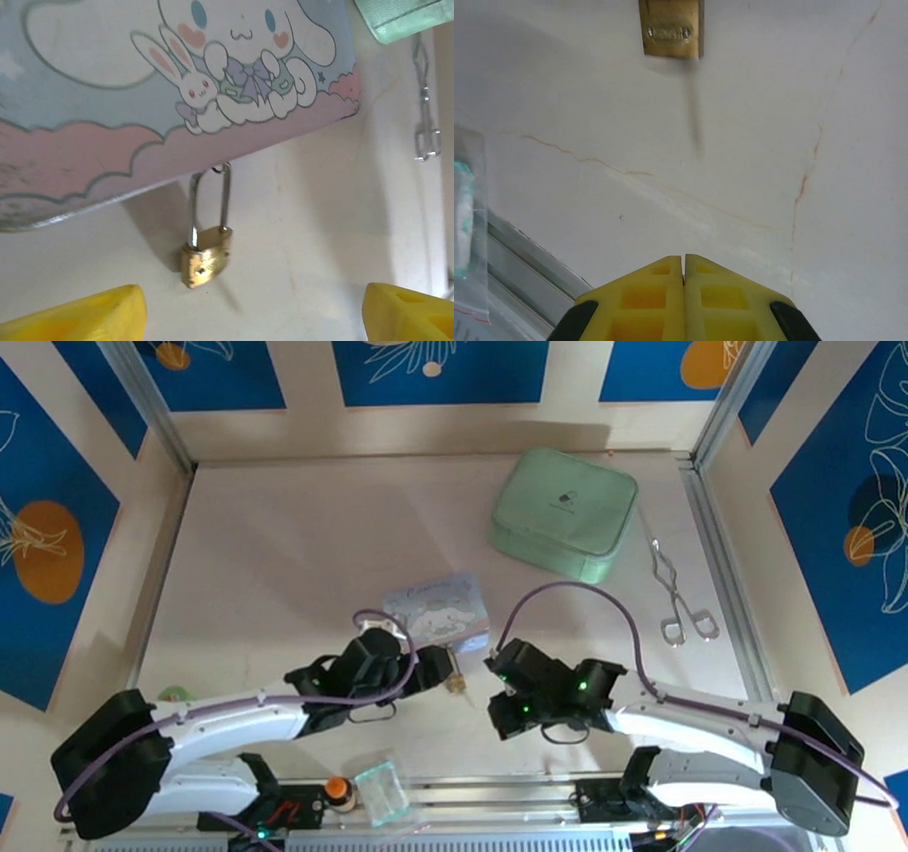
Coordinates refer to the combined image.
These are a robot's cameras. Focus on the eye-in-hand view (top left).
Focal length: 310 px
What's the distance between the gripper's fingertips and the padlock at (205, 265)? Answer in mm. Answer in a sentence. The straight-line distance between the gripper tips and the padlock at (205, 265) is 70 mm.
